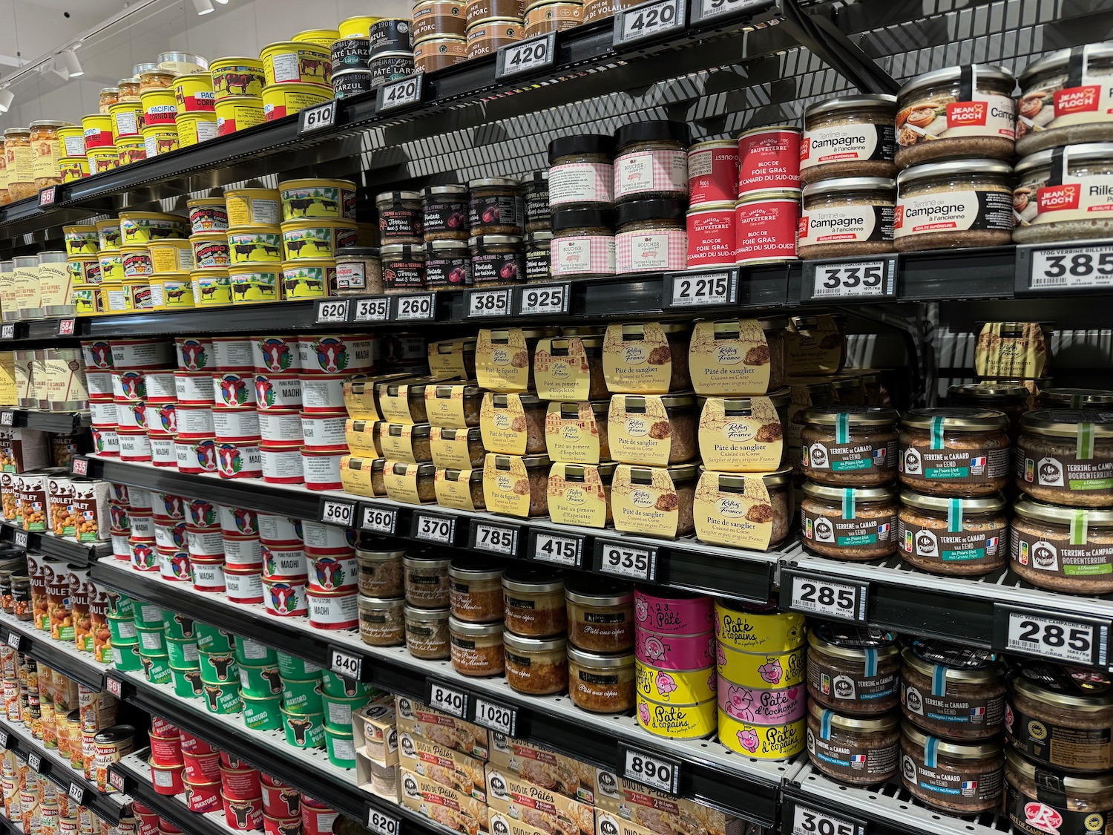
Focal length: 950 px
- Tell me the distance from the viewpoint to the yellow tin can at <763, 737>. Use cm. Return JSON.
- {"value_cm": 88.2}
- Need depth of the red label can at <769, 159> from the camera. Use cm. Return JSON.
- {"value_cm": 79.7}
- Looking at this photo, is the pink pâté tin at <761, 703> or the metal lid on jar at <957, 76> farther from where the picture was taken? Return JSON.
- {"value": "pink p\u00e2t\u00e9 tin"}
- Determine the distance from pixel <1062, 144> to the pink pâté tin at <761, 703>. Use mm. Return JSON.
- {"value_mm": 530}
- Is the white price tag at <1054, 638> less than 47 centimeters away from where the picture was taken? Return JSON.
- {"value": false}
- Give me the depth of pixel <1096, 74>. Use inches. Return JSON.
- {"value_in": 25.9}
